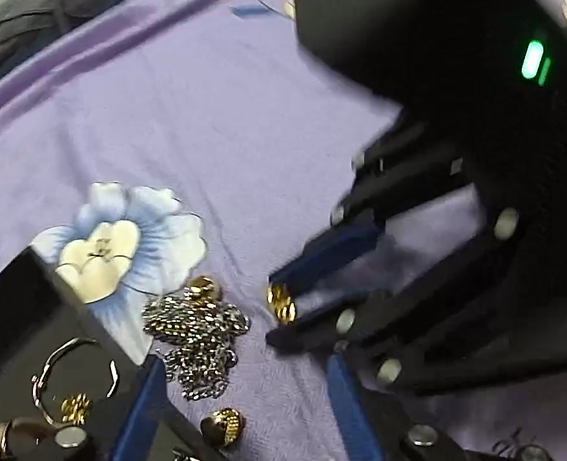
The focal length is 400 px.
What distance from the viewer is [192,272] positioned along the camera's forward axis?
0.21 metres

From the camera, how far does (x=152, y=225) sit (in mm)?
233

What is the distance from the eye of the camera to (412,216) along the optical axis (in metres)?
0.20

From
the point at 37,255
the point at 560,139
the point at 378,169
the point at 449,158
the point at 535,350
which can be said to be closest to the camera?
the point at 560,139

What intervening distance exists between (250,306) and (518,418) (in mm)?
133

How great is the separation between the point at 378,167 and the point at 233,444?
13.1 cm

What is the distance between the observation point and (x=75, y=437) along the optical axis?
0.07 metres

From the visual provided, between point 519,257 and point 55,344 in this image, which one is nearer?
point 519,257

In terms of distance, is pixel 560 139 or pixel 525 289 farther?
pixel 525 289

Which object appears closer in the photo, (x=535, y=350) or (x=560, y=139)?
(x=560, y=139)

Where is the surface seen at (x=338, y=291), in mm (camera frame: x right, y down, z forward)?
(26, 28, 182)

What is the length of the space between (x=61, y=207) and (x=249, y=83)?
175 mm

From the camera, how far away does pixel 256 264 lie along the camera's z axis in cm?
20.2

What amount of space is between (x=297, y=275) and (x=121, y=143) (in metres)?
0.20

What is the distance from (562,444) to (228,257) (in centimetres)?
18.6

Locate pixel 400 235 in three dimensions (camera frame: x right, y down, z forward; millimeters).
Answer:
(59, 2, 193)

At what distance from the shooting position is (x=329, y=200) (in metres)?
0.22

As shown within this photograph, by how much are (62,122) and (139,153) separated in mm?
133

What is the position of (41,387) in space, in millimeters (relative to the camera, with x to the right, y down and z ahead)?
(-131, 84, 174)

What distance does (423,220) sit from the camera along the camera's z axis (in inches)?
7.62

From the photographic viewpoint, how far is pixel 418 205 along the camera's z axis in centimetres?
15.4

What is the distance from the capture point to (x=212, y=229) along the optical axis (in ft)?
0.73

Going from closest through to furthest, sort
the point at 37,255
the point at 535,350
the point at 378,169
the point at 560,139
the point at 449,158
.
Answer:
the point at 560,139 < the point at 535,350 < the point at 449,158 < the point at 378,169 < the point at 37,255
